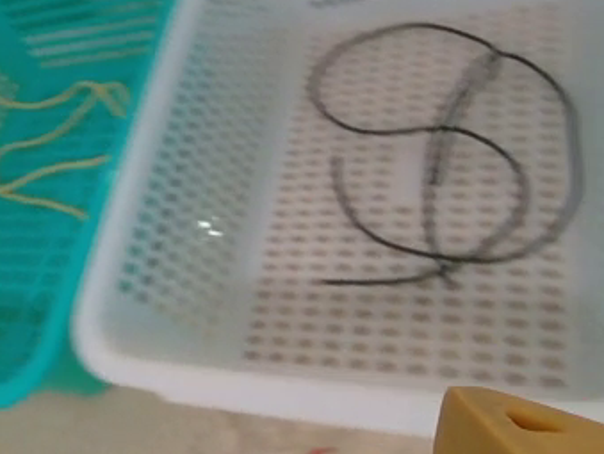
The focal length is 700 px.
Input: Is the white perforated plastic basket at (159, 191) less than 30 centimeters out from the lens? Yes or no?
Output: No.
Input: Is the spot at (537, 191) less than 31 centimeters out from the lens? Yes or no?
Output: No.
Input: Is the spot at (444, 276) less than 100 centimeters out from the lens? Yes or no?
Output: Yes.
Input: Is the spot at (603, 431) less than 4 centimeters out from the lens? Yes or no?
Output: No.
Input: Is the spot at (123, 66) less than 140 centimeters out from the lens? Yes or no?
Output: Yes.
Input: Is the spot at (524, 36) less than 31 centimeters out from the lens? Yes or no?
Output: No.
